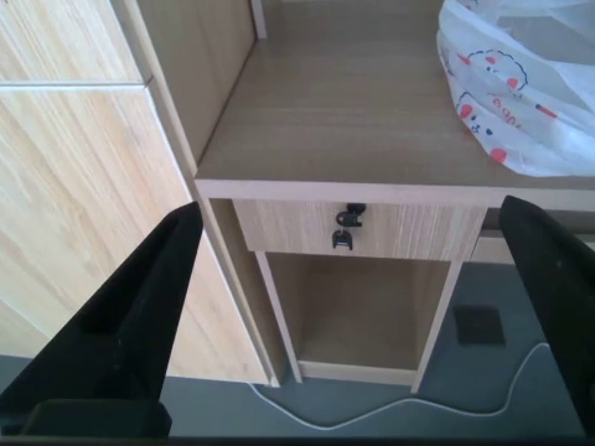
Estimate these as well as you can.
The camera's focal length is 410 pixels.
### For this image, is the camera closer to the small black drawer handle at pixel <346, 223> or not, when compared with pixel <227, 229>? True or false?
true

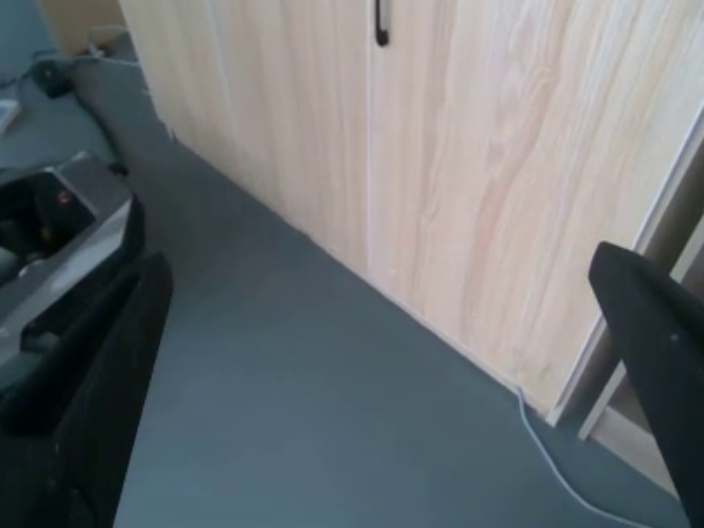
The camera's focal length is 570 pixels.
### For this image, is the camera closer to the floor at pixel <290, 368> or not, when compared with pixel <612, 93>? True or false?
false

